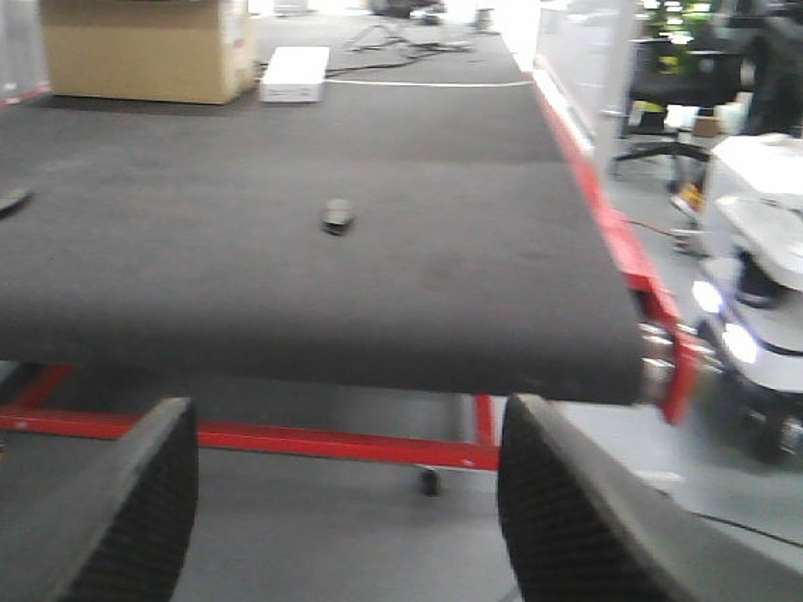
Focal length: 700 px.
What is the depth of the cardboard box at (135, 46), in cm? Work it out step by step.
True size ≈ 49.0 cm
Edges: (46, 44), (253, 49)
Size in the image = √((253 - 46)² + (49 - 44)²) = 207 px
Distance = focal length × true size / size in the image = 700 × 49.0 / 207 = 165.7 cm
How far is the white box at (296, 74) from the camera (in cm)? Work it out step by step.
True size ≈ 15.0 cm
Edges: (264, 74), (324, 74)
Size in the image = 324 - 264 = 60 px
Distance = focal length × true size / size in the image = 700 × 15.0 / 60 = 175.0 cm
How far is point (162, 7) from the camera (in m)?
1.592
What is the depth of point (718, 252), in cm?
191.6
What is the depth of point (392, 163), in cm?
124.4
